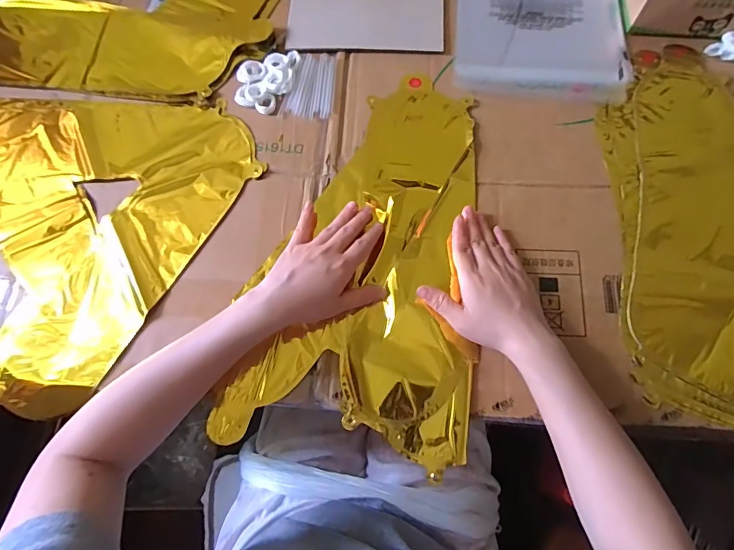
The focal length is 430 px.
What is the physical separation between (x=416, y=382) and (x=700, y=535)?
1.698 feet

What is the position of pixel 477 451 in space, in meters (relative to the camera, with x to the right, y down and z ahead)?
(0.153, 0.245, 0.599)

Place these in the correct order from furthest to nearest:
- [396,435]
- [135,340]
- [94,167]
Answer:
[94,167] → [135,340] → [396,435]

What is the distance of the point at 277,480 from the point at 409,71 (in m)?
0.54

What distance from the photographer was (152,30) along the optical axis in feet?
1.84

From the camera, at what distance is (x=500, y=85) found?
51.5cm

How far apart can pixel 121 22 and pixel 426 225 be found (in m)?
0.49

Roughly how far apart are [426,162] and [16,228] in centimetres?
46.6

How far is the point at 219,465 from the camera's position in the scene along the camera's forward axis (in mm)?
717

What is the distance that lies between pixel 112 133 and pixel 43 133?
0.09 m

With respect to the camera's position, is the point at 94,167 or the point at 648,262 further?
the point at 94,167

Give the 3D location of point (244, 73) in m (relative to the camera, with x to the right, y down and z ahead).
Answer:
(-0.150, -0.247, 0.529)

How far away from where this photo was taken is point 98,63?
1.815 ft

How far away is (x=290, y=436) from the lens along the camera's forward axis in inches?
23.58

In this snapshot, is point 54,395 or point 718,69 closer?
point 54,395

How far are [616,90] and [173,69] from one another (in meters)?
0.54

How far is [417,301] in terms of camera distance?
44.0 cm

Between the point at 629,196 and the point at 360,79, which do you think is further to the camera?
the point at 360,79

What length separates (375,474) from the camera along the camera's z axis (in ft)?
1.91

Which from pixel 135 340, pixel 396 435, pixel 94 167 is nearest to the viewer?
pixel 396 435

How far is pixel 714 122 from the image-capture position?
50.1 cm

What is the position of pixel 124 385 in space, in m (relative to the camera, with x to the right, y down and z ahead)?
(-0.205, 0.094, 0.365)

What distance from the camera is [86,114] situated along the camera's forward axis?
52.9 cm
